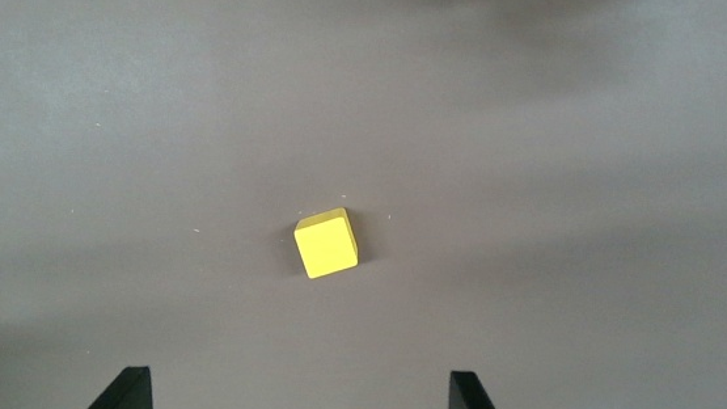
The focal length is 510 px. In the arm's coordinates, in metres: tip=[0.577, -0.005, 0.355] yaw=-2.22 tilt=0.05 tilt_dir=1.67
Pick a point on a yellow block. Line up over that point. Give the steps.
Yellow block: at (325, 239)
Going straight down, the gripper lands at: (336, 207)
Offset right in the picture ≈ -0.010 m
Offset up in the picture ≈ -0.025 m
Picture right, in the arm's axes = (cos(yaw), sin(yaw)) = (cos(-2.22), sin(-2.22)) = (-0.605, -0.797)
Picture up, in the arm's axes = (-sin(yaw), cos(yaw)) = (0.797, -0.605)
Move = offset right · picture right + offset up · picture up = -0.010 · (-0.605, -0.797) + (-0.025) · (0.797, -0.605) = (-0.014, 0.023) m
Goal = tip + move = (0.577, -0.005) + (-0.014, 0.023) = (0.563, 0.018) m
Length of the move = √((-0.014)² + 0.023²) = 0.027 m
Lined up before the move (within 0.02 m)? 0.027 ≥ 0.02, so no
